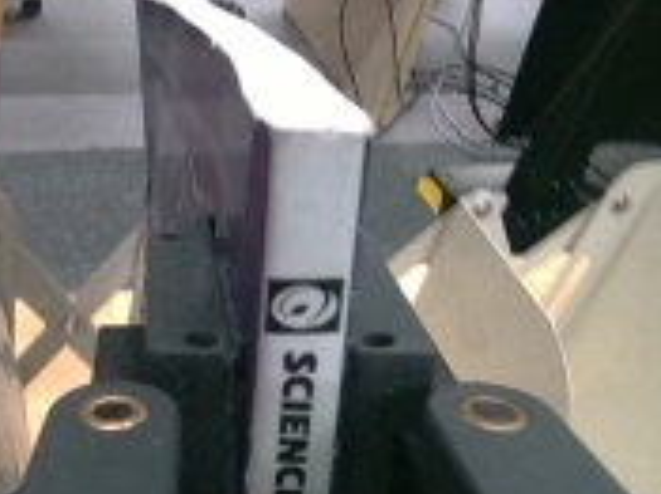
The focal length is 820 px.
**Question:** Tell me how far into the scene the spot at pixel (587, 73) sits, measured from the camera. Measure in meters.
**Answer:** It's roughly 1.55 m from the lens.

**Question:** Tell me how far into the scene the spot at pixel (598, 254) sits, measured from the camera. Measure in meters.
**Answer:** It's roughly 0.41 m from the lens.

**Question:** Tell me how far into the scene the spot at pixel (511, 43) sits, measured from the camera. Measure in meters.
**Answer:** It's roughly 2.07 m from the lens.

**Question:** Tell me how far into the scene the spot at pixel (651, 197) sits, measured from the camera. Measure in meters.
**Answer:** It's roughly 0.39 m from the lens.

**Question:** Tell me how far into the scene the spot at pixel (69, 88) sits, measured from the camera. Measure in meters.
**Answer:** It's roughly 1.74 m from the lens.

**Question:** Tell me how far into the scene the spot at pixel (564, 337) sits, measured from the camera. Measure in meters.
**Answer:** It's roughly 0.44 m from the lens.

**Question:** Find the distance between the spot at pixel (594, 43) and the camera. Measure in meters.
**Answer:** Looks like 1.54 m.

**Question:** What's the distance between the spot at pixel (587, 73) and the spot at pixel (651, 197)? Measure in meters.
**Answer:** Straight line: 1.24 m.

